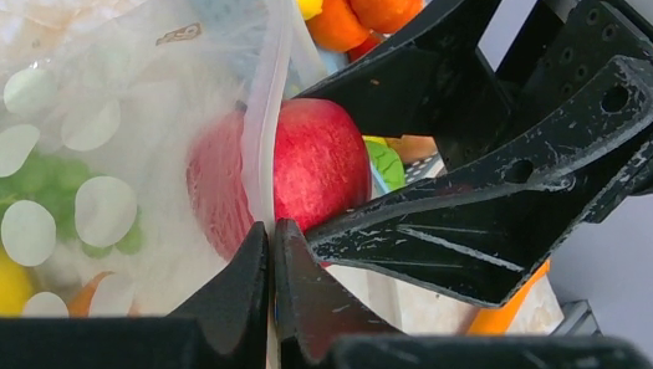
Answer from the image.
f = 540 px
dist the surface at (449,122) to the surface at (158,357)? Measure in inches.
9.4 inches.
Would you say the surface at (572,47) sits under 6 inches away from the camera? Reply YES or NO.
NO.
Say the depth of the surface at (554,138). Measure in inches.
6.5 inches.
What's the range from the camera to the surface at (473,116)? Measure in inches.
9.6 inches.
